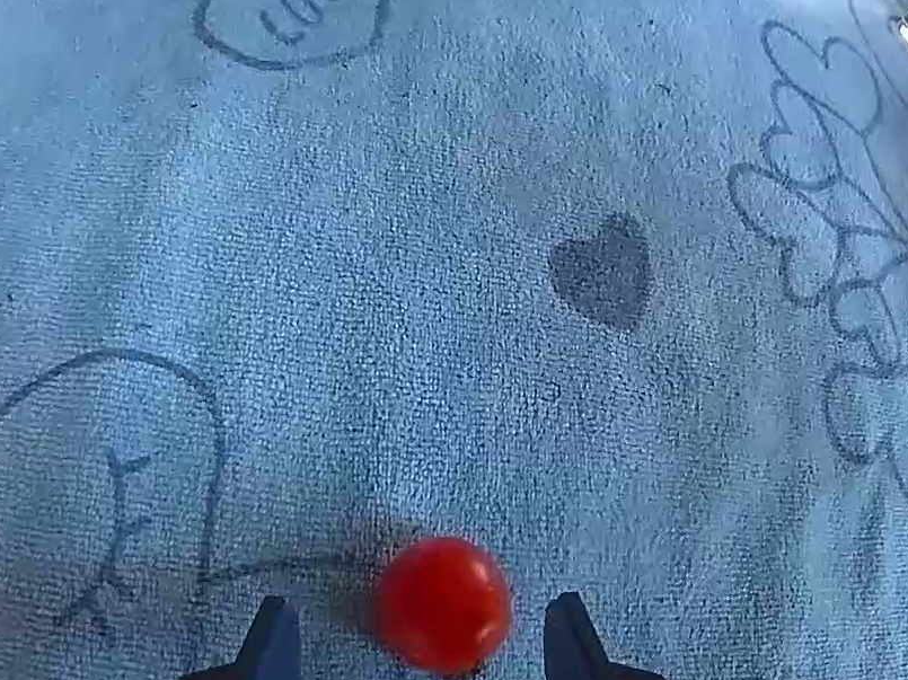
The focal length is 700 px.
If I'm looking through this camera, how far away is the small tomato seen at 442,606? Approx. 13.0cm.
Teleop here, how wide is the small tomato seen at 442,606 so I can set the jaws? Approx. 2.8cm.
